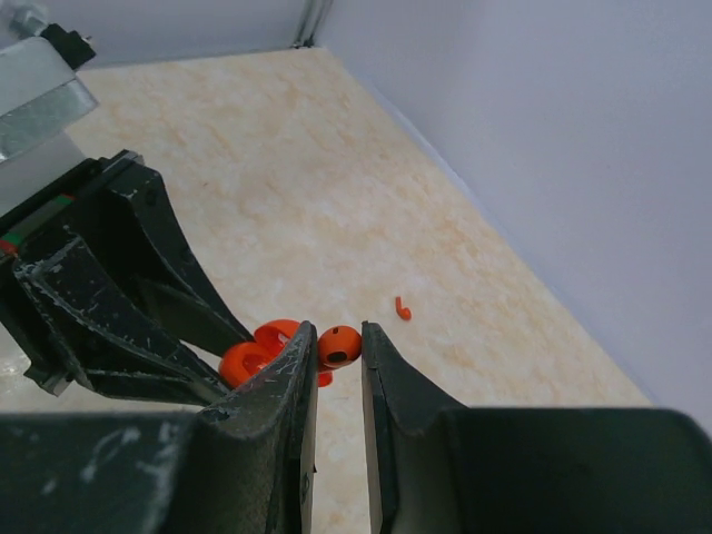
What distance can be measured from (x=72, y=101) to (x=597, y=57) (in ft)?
2.004

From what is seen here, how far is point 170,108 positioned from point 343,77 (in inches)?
13.16

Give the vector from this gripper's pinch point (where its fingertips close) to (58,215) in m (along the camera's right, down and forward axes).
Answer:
(-0.106, -0.040, 0.009)

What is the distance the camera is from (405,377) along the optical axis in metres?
0.094

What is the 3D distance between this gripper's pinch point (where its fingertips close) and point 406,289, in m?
0.427

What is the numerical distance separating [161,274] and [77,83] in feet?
0.302

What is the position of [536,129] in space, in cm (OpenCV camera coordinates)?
(26.4, -20.6, 63.2)

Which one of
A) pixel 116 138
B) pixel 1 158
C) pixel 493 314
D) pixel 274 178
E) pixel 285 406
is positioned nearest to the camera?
pixel 285 406

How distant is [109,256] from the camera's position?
0.191 meters

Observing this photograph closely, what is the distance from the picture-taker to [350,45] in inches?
31.37

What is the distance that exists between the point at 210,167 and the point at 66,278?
41.5 centimetres

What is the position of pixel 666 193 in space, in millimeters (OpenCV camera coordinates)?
(397, -99, 551)

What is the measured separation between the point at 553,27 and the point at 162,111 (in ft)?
1.706

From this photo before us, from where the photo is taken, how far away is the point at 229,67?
66.1 cm

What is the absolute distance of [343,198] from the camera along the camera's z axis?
61.1cm

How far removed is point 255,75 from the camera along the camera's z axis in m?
0.676

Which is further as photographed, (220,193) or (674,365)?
(674,365)

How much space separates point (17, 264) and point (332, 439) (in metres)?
0.336

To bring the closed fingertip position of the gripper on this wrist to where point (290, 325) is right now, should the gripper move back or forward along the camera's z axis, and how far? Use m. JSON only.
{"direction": "forward", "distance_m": 0.065}

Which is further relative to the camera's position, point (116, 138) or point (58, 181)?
point (116, 138)

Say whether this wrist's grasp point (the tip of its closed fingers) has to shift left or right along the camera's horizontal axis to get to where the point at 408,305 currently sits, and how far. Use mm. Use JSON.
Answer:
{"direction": "right", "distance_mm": 71}

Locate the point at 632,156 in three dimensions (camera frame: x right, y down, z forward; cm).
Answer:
(36.0, -14.9, 56.1)

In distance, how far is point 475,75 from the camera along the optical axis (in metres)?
0.663

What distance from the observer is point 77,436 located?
3.2 cm

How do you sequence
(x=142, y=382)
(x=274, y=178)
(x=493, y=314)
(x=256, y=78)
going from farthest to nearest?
1. (x=256, y=78)
2. (x=493, y=314)
3. (x=274, y=178)
4. (x=142, y=382)

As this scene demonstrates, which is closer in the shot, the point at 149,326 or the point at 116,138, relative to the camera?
the point at 149,326

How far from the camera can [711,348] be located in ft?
1.922
